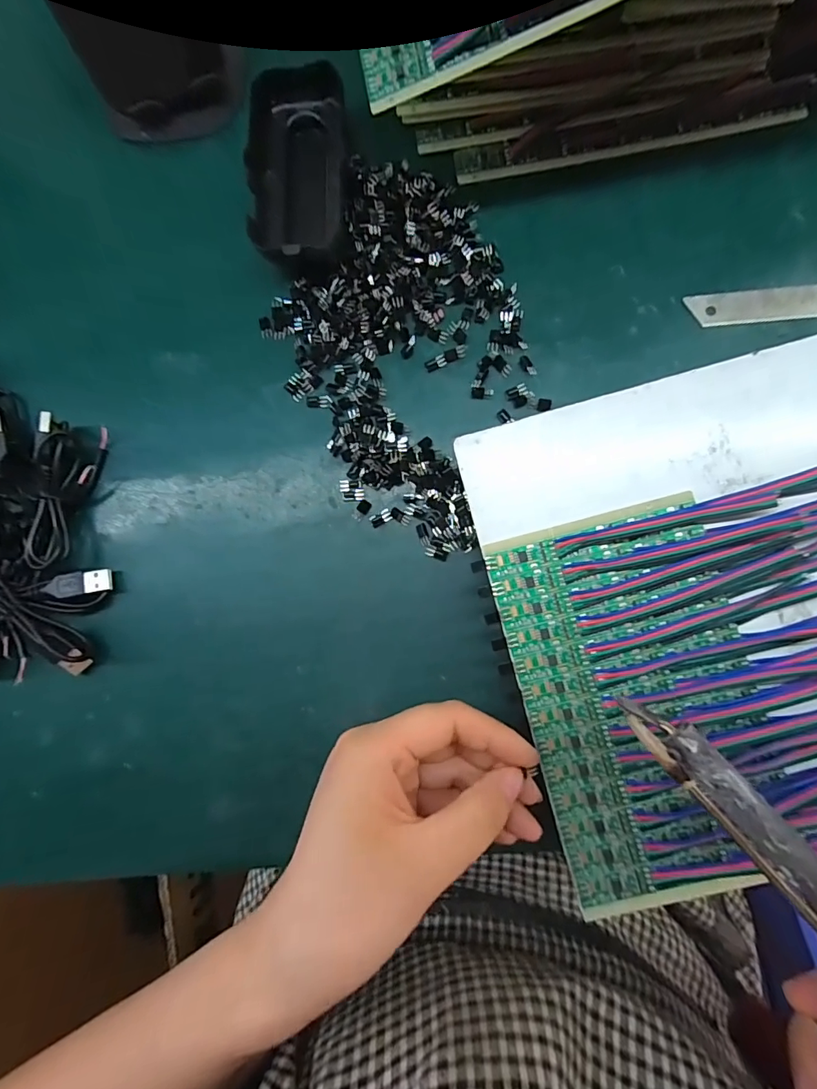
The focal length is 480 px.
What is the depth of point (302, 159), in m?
0.263
